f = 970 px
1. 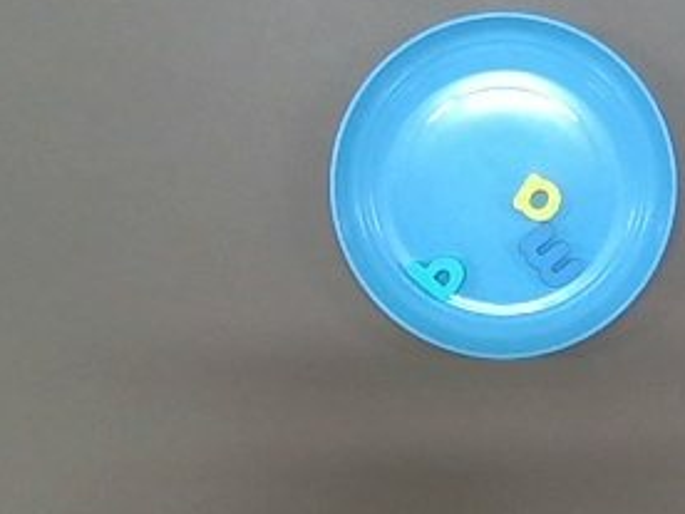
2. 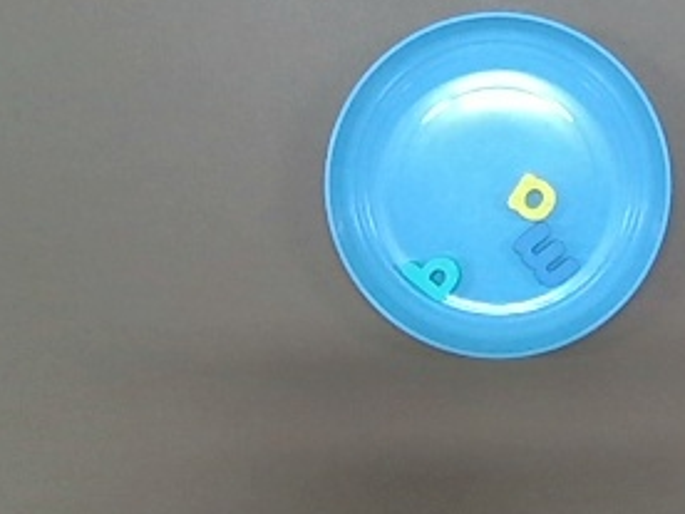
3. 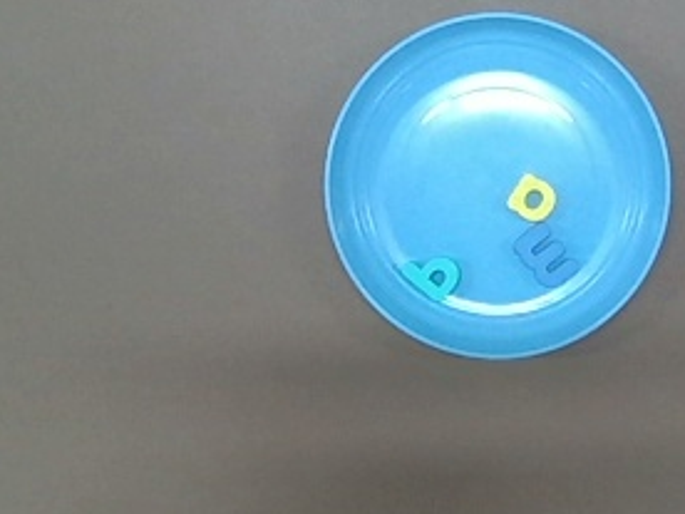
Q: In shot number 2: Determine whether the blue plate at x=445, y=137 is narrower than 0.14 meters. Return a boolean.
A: False
